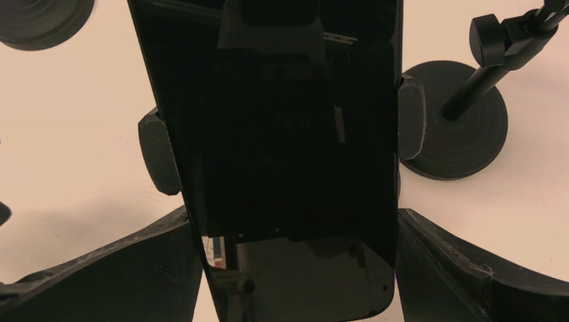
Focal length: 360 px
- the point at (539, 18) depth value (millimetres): 179
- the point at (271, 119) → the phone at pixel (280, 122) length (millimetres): 3
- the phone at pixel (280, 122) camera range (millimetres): 110
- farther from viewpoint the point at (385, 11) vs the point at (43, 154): point at (43, 154)
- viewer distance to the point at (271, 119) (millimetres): 109
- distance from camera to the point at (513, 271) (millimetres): 80
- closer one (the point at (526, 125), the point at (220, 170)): point at (220, 170)
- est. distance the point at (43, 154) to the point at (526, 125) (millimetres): 451
